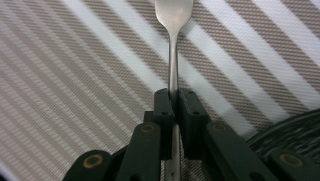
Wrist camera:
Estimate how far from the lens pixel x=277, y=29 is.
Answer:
Looks like 10.9 centimetres.
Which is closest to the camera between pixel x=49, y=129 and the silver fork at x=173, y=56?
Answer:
Should be the silver fork at x=173, y=56.
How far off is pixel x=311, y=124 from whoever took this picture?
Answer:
Roughly 9.4 centimetres.
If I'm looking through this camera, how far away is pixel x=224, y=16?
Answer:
That's 11.3 centimetres.
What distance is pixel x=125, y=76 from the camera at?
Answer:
It's 12.7 centimetres away.
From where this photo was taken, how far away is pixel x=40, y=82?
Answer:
About 13.8 centimetres from the camera.
